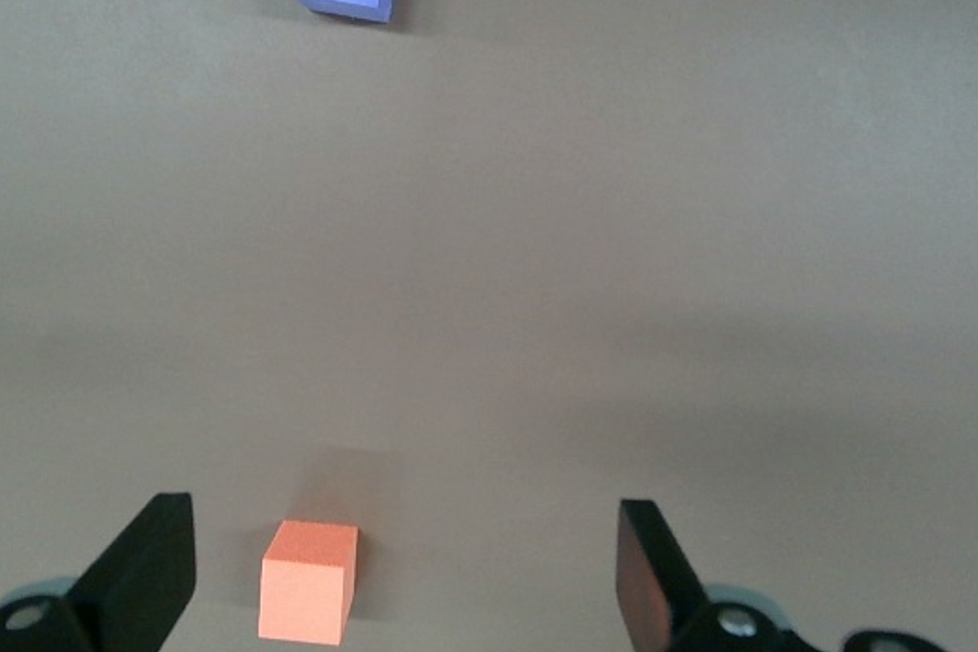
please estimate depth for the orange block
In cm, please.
52.4
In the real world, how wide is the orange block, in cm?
6.7
